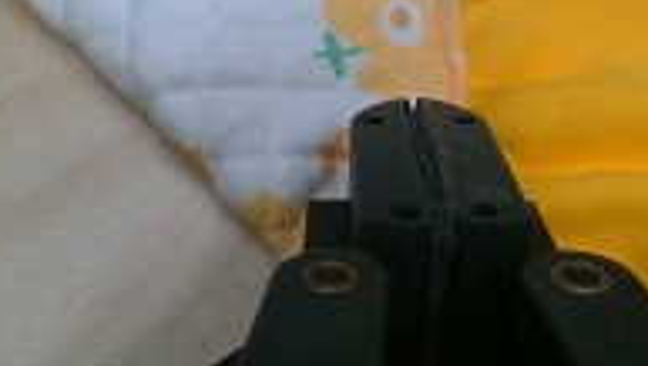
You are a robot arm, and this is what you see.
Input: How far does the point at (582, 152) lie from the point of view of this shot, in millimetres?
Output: 99 millimetres
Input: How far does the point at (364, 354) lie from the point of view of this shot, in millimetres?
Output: 62 millimetres
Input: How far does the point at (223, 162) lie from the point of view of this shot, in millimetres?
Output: 114 millimetres
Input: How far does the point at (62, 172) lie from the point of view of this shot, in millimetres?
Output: 117 millimetres
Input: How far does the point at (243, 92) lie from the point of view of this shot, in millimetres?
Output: 109 millimetres
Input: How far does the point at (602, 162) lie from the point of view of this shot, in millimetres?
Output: 99 millimetres
